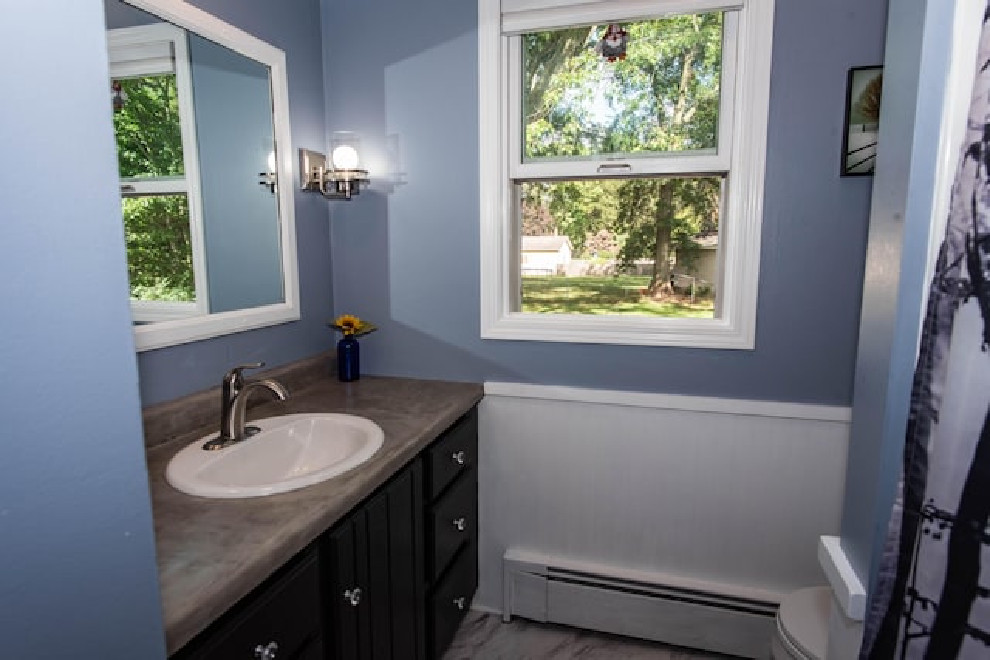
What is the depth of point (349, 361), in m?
2.023
